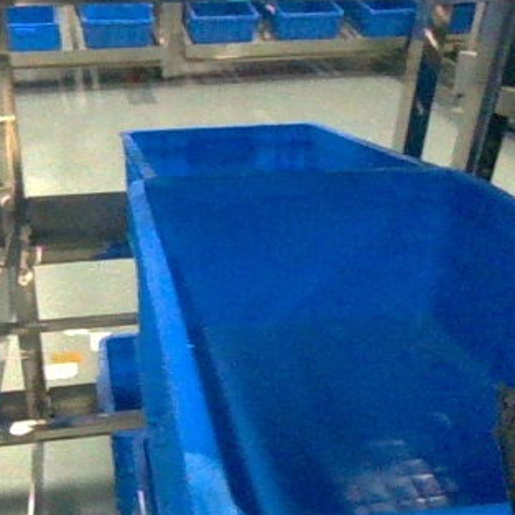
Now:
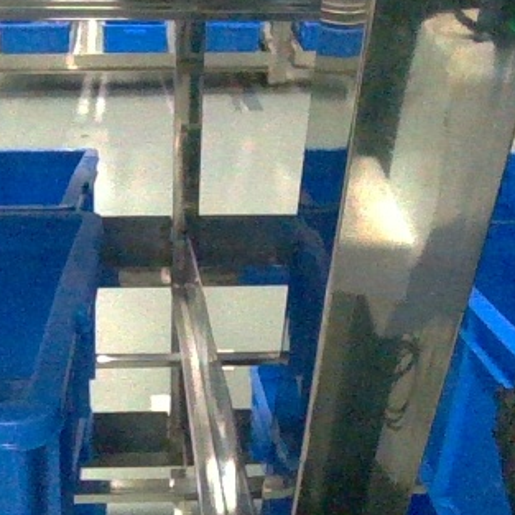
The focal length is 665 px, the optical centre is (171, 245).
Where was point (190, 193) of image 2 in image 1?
[12, 174]
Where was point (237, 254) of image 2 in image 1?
[69, 231]
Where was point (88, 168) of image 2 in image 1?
out of view
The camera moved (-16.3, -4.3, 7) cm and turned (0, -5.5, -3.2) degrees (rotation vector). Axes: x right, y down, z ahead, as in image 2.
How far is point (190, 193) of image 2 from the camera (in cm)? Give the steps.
Same point in image 1: (12, 174)
Lens distortion: small
Corrected for the turn = (12, 174) rotated by (0, 5.5, 3.2) degrees = (82, 168)
Disparity in x = 82 - 190 = -108 px
Pixels from centre = 82 - 171 = -89 px
Depth = (focal length * move right - pixels from centre * move ahead) / disparity = (665 * (-16.3) - (-89) * 7) / (-108) = (-10839.5 - (-623)) / (-108) = -10216.5 / (-108) = 94.6 cm
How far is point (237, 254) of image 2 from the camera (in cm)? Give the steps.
Same point in image 1: (69, 231)
Lens distortion: small
Corrected for the turn = (69, 231) rotated by (0, 5.5, 3.2) degrees = (134, 227)
Disparity in x = 134 - 237 = -103 px
Pixels from centre = 134 - 171 = -37 px
Depth = (focal length * move right - pixels from centre * move ahead) / disparity = (665 * (-16.3) - (-37) * 7) / (-103) = (-10839.5 - (-259)) / (-103) = -10580.5 / (-103) = 102.7 cm
